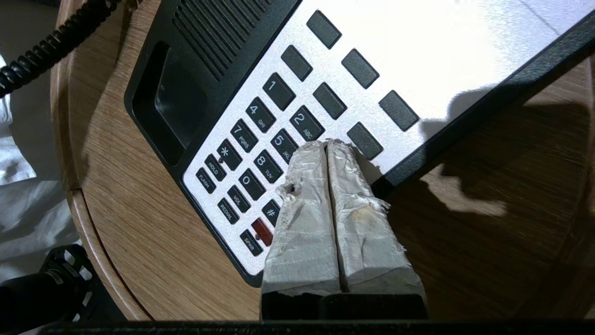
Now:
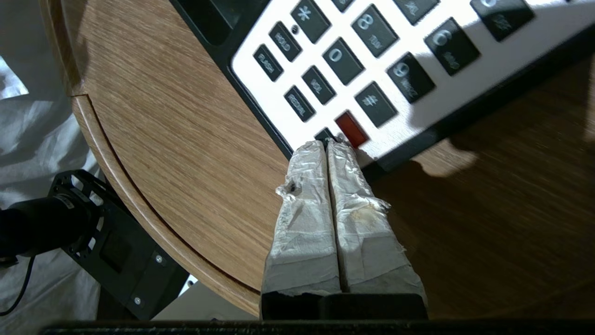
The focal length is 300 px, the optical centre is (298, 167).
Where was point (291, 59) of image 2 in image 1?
[219, 180]
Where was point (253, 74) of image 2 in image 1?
[196, 187]
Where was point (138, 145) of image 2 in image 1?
[119, 231]
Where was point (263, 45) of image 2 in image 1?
[202, 168]
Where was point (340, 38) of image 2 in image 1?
[248, 169]
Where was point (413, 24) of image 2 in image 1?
[289, 164]
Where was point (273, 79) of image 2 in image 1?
[209, 192]
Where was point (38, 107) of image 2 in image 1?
[44, 186]
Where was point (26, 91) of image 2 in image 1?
[34, 175]
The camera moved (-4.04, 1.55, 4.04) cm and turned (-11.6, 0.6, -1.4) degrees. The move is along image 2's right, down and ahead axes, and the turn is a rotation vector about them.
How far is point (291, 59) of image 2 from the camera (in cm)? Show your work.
Same point in image 1: (219, 180)
Lens distortion: small
With the camera's turn undone = (219, 180) rotated by (11.6, -0.6, 1.4) degrees = (215, 117)
Disparity in x = 215 − 291 = -76 px
Pixels from centre = 215 − 298 = -83 px
Depth = (focal length × move right − pixels from centre × move ahead) ÷ disparity = (300 × (-4.04) − (-83) × 4.04) ÷ (-76) = (-1212 − (-335.32)) ÷ (-76) = -876.68 ÷ (-76) = 11.5 cm
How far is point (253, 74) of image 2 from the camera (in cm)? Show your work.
Same point in image 1: (196, 187)
Lens distortion: small
With the camera's turn undone = (196, 187) rotated by (11.6, -0.6, 1.4) degrees = (192, 123)
Disparity in x = 192 − 253 = -61 px
Pixels from centre = 192 − 298 = -106 px
Depth = (focal length × move right − pixels from centre × move ahead) ÷ disparity = (300 × (-4.04) − (-106) × 4.04) ÷ (-61) = (-1212 − (-428.24)) ÷ (-61) = -783.76 ÷ (-61) = 12.8 cm
